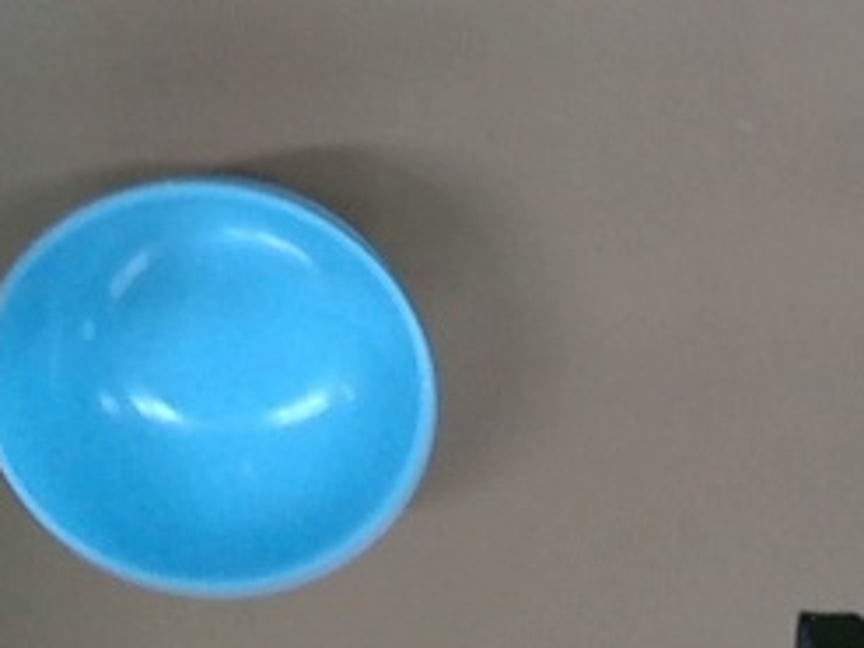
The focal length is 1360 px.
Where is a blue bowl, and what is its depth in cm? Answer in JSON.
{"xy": [208, 380], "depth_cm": 44.9}
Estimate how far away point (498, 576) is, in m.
0.489
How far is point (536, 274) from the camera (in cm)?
45.5
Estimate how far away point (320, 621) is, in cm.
49.3
